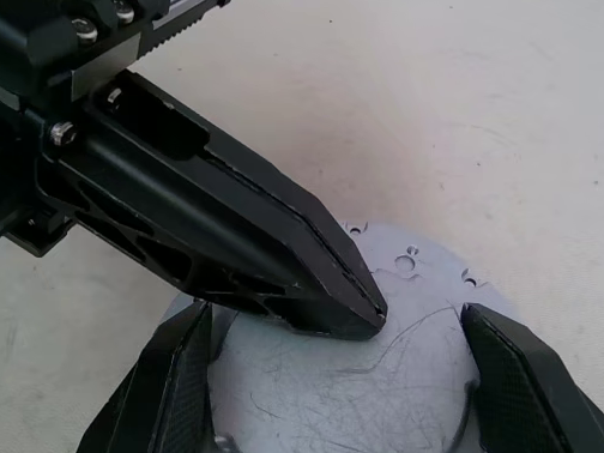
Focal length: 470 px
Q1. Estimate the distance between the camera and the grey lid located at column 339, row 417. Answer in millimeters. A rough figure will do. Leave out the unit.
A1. 88

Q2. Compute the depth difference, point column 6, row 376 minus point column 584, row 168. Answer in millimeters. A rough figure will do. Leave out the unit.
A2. -44

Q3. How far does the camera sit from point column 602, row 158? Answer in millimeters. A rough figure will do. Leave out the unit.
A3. 171

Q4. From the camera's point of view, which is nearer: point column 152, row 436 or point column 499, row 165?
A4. point column 152, row 436

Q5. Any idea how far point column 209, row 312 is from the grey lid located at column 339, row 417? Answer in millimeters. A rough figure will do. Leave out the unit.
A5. 34

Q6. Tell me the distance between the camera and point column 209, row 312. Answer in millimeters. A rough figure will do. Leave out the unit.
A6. 99

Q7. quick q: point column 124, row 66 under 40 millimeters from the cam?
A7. no

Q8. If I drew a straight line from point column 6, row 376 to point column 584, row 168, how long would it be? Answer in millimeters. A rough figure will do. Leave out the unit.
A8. 197

